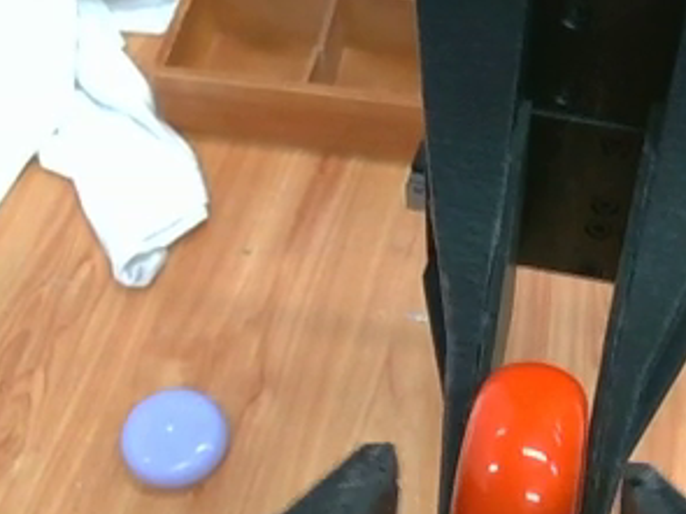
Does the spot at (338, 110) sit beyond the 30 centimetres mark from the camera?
Yep
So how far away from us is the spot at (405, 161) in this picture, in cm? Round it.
56
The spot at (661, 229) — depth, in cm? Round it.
16
